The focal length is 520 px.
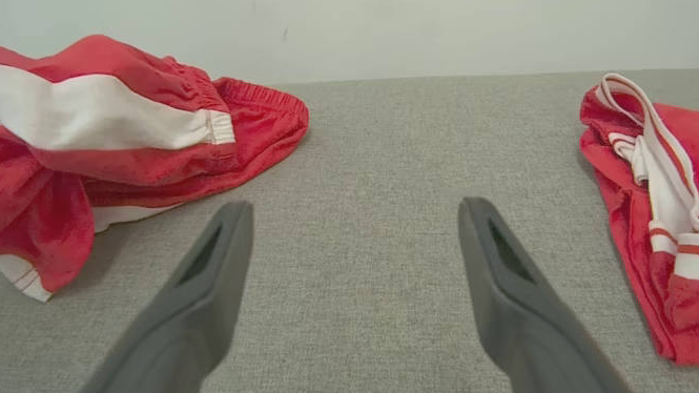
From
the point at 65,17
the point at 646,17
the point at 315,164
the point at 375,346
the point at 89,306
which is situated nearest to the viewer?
the point at 375,346

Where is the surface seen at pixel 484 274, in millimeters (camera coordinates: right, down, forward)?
(24, 14, 90)

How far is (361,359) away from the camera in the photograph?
21.0 centimetres

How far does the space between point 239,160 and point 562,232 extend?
7.44 inches

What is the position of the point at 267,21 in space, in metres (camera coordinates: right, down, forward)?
(-0.101, -0.218, 0.636)

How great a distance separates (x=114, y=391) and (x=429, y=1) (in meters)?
0.610

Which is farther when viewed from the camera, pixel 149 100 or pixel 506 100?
pixel 506 100

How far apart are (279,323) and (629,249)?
167mm

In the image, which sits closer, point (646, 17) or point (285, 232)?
point (285, 232)

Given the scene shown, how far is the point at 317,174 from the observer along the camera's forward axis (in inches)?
12.50

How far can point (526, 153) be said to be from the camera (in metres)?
0.319

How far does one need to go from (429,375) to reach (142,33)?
2.000ft

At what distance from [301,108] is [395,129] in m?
0.068

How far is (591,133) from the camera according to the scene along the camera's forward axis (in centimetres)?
31.5

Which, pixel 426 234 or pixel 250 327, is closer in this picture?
pixel 250 327

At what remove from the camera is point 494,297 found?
0.279 ft

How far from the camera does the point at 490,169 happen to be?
0.307 m

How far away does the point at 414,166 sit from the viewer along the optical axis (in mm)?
315

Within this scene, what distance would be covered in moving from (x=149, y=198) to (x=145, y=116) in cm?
5.3

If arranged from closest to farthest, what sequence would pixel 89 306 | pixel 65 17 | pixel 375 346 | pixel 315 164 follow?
pixel 375 346 → pixel 89 306 → pixel 315 164 → pixel 65 17

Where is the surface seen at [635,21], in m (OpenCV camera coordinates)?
(0.345, -0.212, 0.593)

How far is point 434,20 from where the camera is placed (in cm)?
61.6

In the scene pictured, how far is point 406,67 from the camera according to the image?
2.125ft
